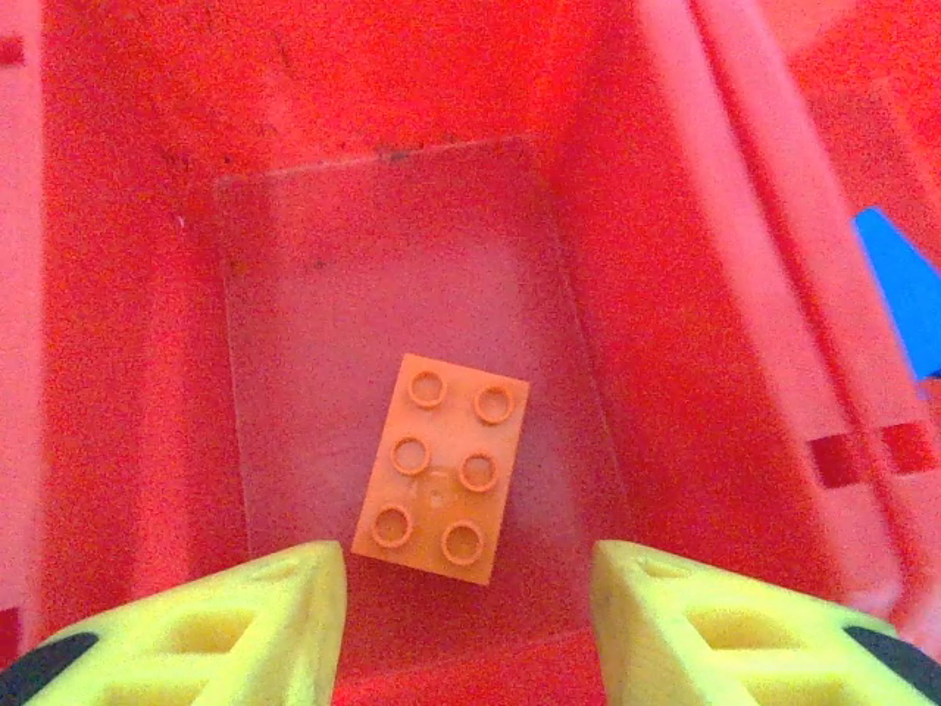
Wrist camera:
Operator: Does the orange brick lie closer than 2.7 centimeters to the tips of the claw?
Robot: no
